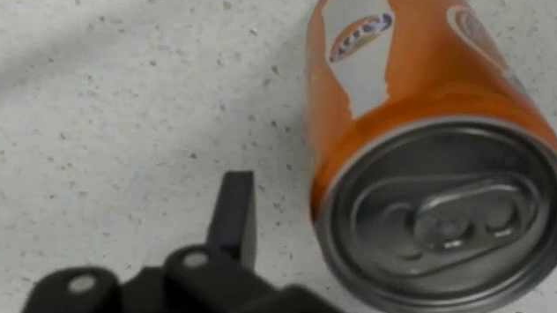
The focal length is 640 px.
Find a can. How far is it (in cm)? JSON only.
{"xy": [443, 206], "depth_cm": 13.7}
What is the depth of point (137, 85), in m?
0.23
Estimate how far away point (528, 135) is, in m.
0.13
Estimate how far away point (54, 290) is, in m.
0.10
